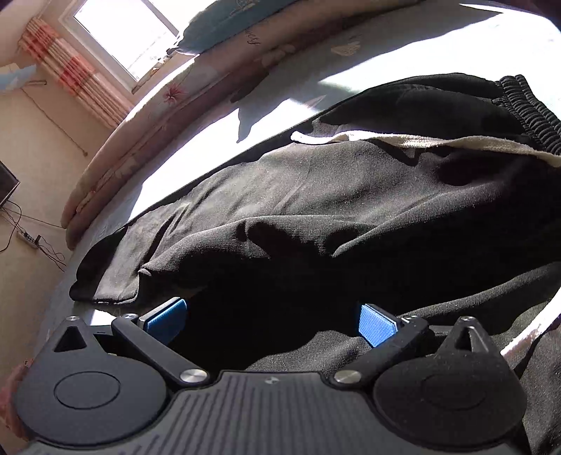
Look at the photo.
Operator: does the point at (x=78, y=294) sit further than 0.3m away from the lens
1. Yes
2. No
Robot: 1
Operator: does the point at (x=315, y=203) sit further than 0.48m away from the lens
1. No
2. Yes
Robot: 1
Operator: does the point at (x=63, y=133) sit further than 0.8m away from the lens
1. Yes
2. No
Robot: 1
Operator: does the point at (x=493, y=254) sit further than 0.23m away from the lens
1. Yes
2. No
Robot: 2
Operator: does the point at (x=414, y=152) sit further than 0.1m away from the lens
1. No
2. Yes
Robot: 2
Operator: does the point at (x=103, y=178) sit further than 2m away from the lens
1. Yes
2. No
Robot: 2
